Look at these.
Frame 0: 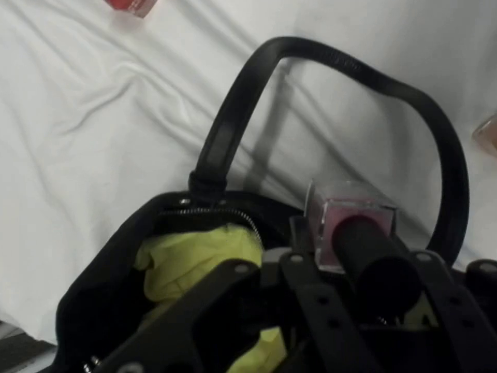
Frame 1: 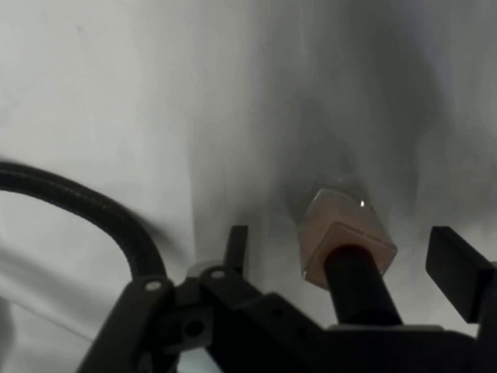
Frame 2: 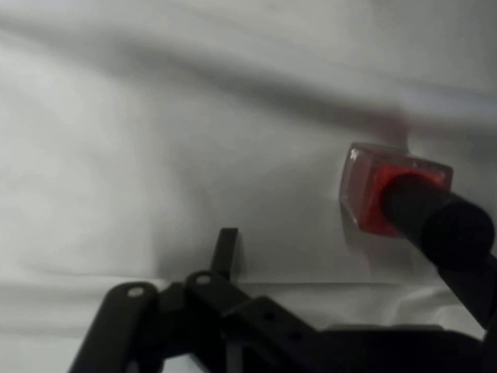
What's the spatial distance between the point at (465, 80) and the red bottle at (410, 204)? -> approximately 8.4 cm
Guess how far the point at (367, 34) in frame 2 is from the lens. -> approximately 15.1 cm
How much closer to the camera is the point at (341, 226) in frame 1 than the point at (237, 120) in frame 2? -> 3.2 cm
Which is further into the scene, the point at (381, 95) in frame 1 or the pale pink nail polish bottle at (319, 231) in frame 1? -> the point at (381, 95) in frame 1
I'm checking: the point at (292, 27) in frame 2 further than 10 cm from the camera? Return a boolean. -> true
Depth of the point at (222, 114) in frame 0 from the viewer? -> approximately 18.5 cm
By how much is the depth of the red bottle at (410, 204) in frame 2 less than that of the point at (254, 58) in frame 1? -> 6.0 cm
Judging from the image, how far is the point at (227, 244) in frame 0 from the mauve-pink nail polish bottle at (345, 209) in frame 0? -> approximately 20.4 cm
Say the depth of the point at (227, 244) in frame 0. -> approximately 34.2 cm
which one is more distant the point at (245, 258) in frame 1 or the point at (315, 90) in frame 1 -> the point at (315, 90) in frame 1
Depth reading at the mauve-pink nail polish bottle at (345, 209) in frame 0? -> approximately 15.2 cm
